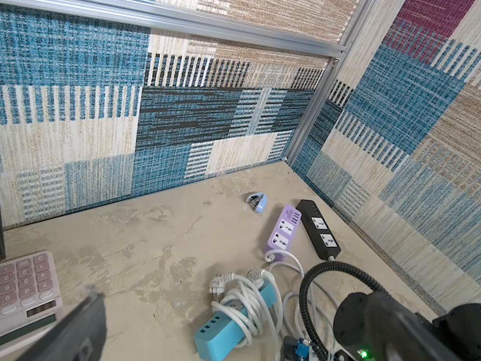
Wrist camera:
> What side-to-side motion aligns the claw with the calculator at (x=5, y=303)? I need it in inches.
left 12.6
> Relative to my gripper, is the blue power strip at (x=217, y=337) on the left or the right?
left
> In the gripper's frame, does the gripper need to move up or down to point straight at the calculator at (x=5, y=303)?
down
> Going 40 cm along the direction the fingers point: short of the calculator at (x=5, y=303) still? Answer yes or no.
no
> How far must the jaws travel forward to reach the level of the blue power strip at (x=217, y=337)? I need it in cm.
16.9
